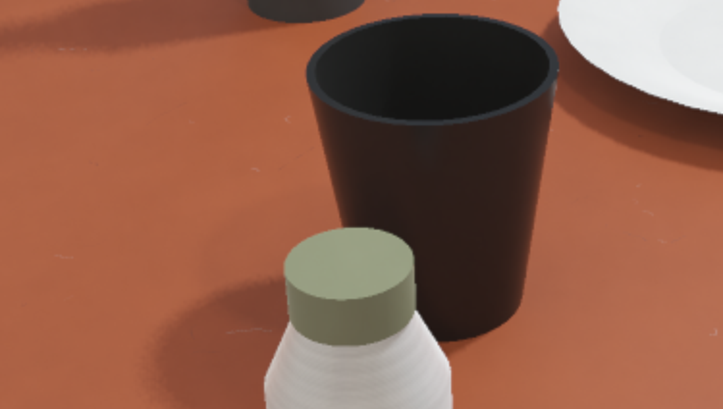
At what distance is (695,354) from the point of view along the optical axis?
48.5 centimetres

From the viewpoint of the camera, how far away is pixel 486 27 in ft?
1.660

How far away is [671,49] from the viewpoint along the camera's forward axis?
67.3 centimetres

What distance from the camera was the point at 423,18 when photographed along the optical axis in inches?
20.11

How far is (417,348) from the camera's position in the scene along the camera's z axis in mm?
349

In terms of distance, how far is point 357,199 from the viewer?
475mm

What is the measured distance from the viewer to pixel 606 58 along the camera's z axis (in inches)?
25.04

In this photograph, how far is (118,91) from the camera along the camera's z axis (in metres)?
0.676
